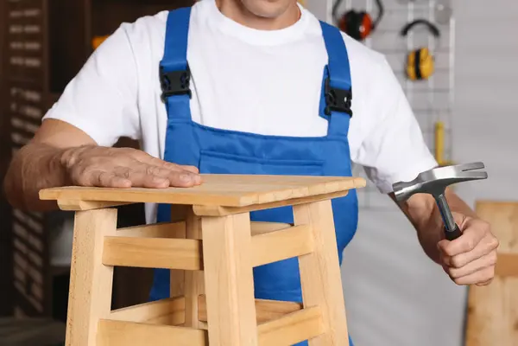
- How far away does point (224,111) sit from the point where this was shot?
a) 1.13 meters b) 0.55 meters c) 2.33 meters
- c
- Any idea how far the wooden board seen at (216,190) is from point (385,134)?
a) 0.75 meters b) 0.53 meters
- a
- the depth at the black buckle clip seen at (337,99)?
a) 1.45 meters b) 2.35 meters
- b
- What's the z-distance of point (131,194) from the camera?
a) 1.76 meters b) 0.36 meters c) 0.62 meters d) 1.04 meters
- a
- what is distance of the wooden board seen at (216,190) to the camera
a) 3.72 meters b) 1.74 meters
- b
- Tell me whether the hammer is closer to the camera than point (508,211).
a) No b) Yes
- b
